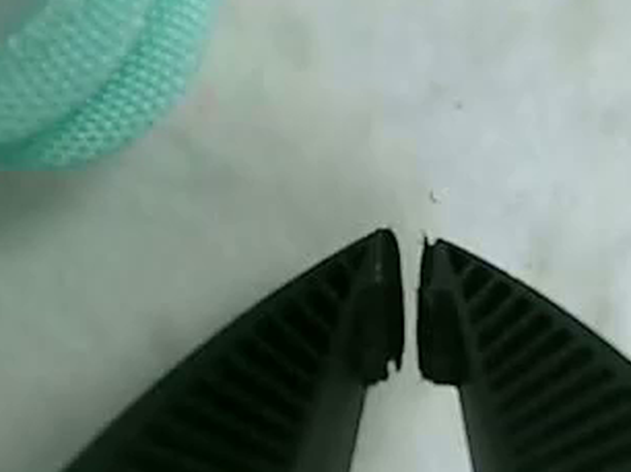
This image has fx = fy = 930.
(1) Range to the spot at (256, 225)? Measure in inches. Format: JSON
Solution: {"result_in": 6.3}
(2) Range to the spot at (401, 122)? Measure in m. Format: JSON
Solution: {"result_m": 0.160}
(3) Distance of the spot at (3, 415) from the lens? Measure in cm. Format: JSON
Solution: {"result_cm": 16.1}
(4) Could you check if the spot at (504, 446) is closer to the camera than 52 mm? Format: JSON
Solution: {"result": false}
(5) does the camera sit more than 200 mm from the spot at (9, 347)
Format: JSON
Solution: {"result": false}
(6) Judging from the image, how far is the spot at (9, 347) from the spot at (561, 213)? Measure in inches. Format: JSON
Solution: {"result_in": 3.7}
